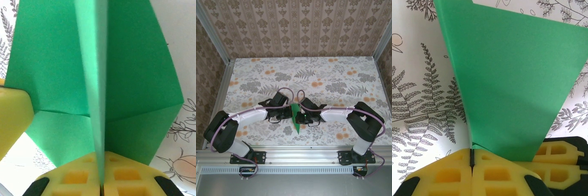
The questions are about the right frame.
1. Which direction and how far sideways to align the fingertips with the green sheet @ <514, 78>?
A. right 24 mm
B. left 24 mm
A
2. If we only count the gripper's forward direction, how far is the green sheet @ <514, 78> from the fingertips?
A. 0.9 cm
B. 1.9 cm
B
